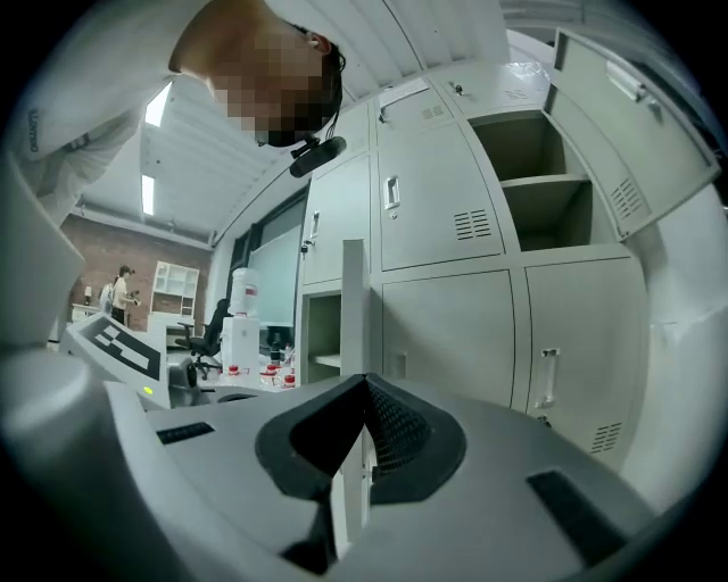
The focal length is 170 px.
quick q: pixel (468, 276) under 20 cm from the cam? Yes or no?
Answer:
no
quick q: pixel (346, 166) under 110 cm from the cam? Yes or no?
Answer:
yes
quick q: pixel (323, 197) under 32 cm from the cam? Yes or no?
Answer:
no
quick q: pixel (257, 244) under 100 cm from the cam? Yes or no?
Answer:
no
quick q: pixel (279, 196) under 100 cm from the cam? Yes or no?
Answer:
no
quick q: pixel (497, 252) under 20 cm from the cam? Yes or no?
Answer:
no
